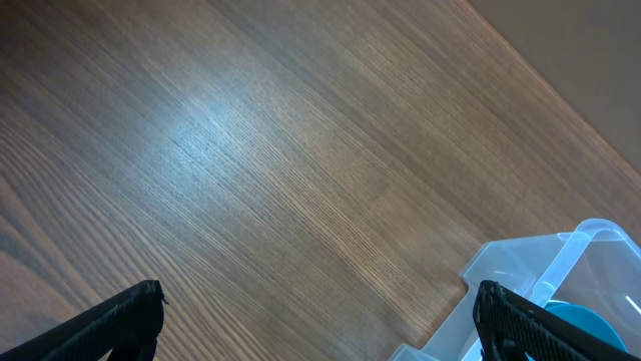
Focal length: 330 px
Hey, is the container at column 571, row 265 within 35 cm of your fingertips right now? Yep
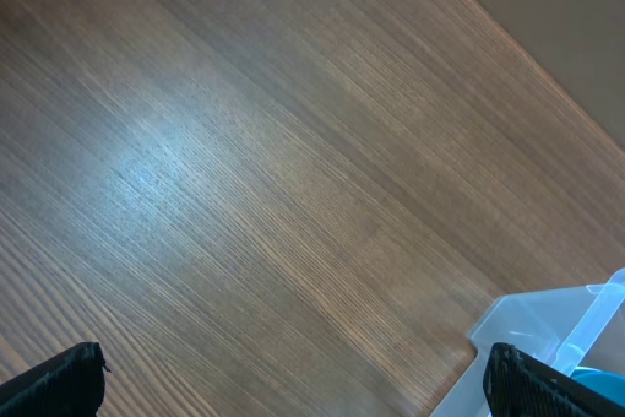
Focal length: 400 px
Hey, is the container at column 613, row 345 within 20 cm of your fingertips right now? Nope
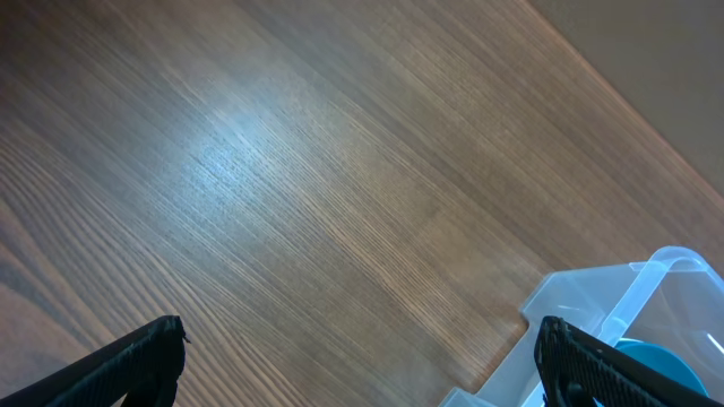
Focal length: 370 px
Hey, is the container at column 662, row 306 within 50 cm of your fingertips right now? Yep
